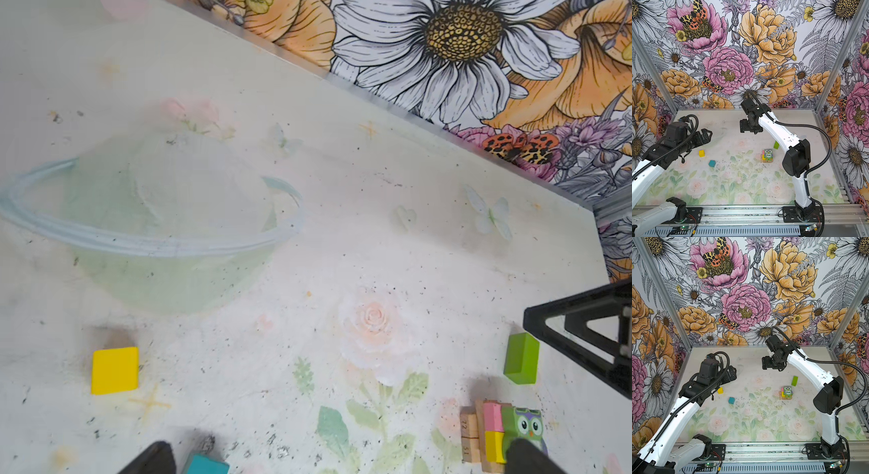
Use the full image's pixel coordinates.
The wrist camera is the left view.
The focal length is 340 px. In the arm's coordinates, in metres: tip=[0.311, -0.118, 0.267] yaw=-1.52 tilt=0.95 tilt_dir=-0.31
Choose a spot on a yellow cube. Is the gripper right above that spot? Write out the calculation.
Yellow cube: at (115, 370)
Where the gripper would land: (212, 435)
Error right in the picture ≈ -0.083 m
Error up in the picture ≈ 0.045 m
Picture right, in the arm's axes = (cos(yaw), sin(yaw)) = (cos(-1.52), sin(-1.52)) = (0.051, -0.999)
Picture up, in the arm's axes = (-sin(yaw), cos(yaw)) = (0.999, 0.051)
Move = error right * picture right + error up * picture up = -0.083 * (0.051, -0.999) + 0.045 * (0.999, 0.051) = (0.041, 0.085) m
Goal = tip + move = (0.311, -0.118) + (0.041, 0.085) = (0.352, -0.033) m
Distance to move = sqrt(0.041^2 + 0.085^2) = 0.094 m
Lined up (within 0.02 m)? 0.094 >= 0.02, so no
